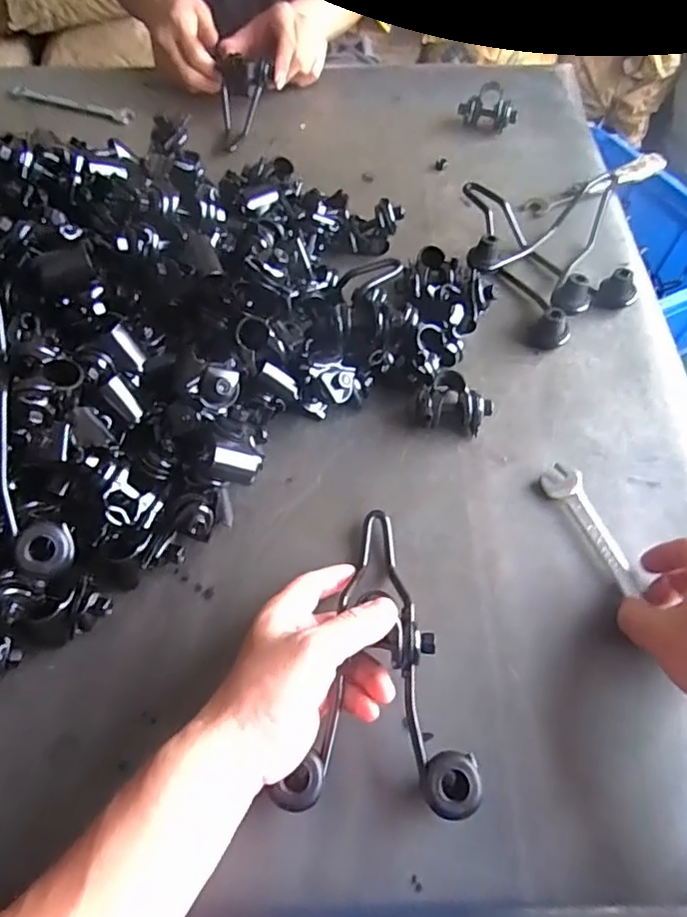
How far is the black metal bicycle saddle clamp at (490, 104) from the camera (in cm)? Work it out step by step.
Opposite edges: (462, 123), (504, 95)
True size ≈ 6.1 cm
Size in pixels = √((504 − 462)² + (123 − 95)²) = 50 px
Focal length ≈ 580 px
Depth = focal length × true size / size in pixels = 580 × 6.1 / 50 = 70.8 cm
